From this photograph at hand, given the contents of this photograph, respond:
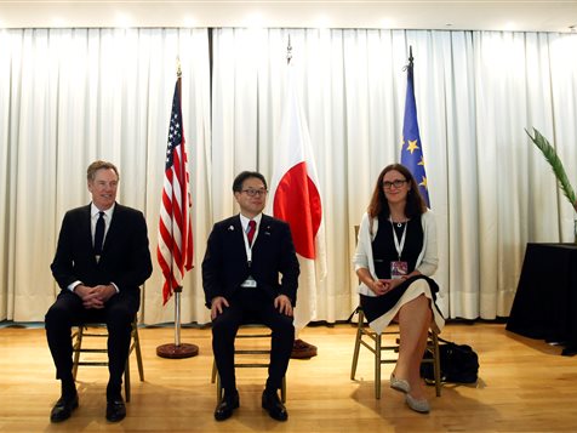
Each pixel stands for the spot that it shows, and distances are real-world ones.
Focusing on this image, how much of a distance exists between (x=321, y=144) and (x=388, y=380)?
2490mm

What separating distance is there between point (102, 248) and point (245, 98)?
2.54 m

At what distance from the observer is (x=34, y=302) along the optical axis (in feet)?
14.5

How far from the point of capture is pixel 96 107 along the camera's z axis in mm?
4559

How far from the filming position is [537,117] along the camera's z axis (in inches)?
198

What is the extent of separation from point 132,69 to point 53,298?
251 cm

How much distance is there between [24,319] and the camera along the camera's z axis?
4.38m

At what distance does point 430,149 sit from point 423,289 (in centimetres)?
255

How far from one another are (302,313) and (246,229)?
1189 mm

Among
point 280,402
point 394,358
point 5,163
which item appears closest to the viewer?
point 280,402

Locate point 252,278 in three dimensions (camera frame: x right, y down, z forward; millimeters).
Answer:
(-217, 370, 2669)

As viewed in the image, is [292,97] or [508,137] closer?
[292,97]

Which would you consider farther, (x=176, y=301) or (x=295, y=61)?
(x=295, y=61)

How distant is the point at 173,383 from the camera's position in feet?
9.79

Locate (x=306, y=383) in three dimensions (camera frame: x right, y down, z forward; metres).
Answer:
(0.11, 1.12, 3.02)

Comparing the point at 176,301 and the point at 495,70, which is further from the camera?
the point at 495,70

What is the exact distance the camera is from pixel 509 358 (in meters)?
3.66

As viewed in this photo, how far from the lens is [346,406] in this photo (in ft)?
8.65

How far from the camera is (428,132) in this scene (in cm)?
487

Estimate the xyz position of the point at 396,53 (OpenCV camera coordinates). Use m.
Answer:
(1.16, -1.74, 4.89)

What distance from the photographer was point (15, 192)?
14.7ft

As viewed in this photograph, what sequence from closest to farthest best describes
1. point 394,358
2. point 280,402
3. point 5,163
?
point 280,402
point 394,358
point 5,163

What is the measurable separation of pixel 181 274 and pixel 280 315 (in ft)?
4.58
